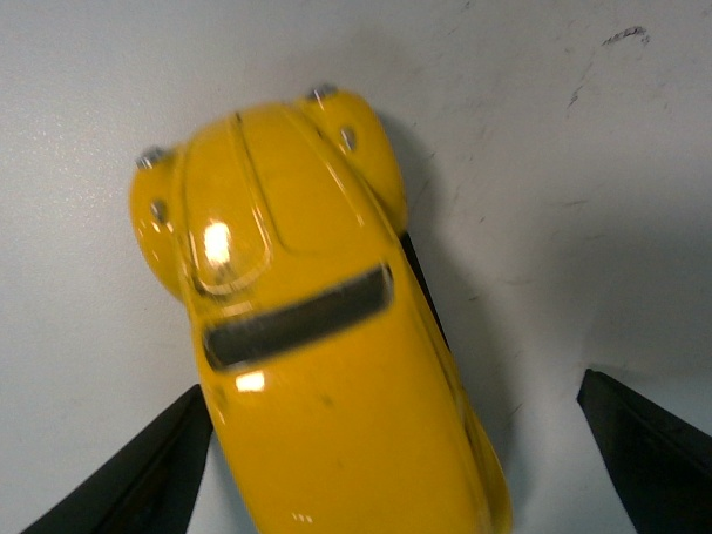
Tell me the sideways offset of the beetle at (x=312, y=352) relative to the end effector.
Left 1.2cm
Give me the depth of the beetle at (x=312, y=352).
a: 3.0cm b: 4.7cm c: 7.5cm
c
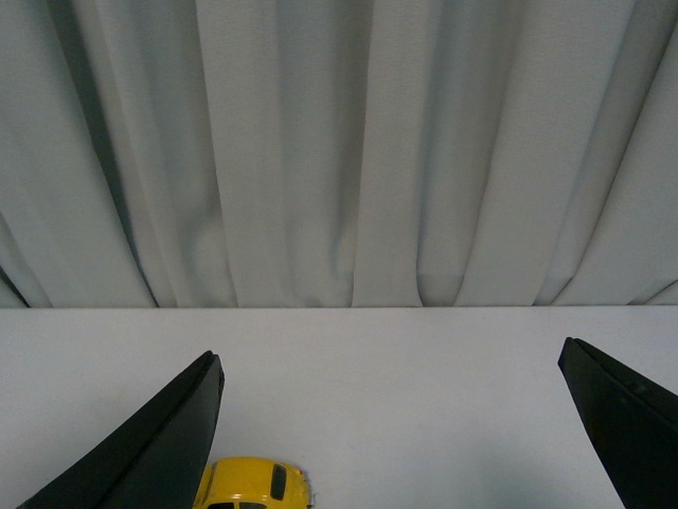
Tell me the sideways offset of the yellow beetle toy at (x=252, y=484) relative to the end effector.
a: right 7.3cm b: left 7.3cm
b
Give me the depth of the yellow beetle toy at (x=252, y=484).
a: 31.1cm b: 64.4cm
a
